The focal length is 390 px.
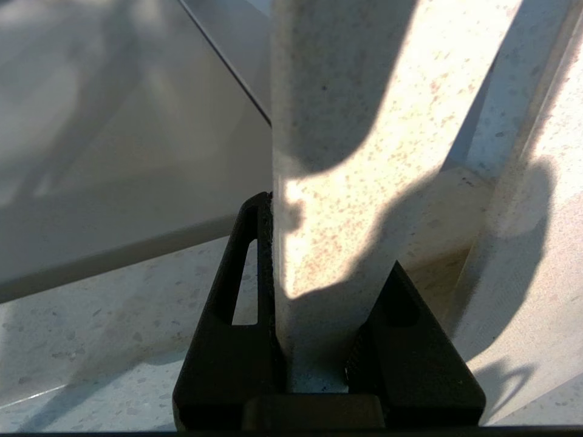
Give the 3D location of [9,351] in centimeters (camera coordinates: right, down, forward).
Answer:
(-8.6, 4.0, 11.2)

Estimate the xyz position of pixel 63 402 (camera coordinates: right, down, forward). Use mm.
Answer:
(-67, 54, 110)

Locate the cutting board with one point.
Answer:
[347, 152]

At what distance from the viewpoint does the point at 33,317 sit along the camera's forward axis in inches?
4.71

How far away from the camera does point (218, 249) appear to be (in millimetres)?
140

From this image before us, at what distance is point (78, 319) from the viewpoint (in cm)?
12.0

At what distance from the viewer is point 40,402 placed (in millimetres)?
106

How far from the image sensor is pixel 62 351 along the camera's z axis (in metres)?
0.113

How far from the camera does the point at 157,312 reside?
0.122 meters

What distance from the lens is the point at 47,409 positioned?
109mm

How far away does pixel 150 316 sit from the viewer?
12.1cm
